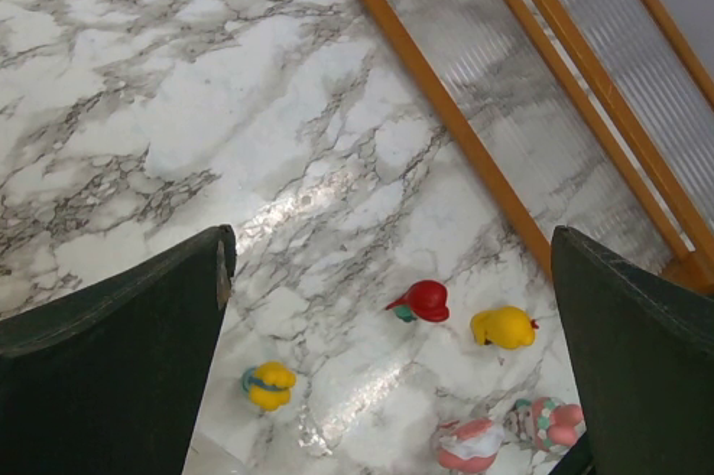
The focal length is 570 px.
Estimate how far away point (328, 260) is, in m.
0.477
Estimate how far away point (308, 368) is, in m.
0.444
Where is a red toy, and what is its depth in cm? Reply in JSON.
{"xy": [425, 298], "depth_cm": 45.9}
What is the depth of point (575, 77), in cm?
65.8
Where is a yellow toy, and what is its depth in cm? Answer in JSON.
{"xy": [505, 327], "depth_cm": 48.3}
